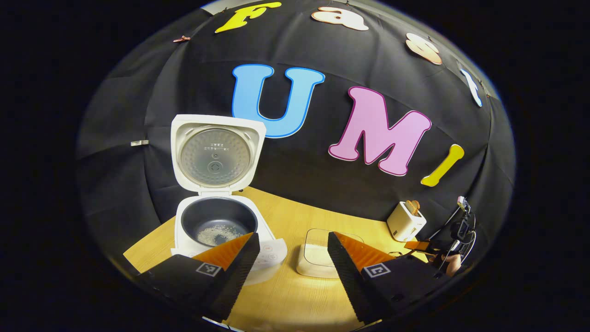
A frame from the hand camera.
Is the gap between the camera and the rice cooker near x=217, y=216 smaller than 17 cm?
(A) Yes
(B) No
B
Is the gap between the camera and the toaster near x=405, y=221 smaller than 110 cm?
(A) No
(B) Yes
B
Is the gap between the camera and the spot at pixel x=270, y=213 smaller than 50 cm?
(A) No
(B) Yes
A
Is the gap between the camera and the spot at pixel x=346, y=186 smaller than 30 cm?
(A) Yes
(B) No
B
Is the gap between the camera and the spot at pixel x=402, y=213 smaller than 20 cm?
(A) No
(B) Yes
A
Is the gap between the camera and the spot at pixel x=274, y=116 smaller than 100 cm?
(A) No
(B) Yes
B
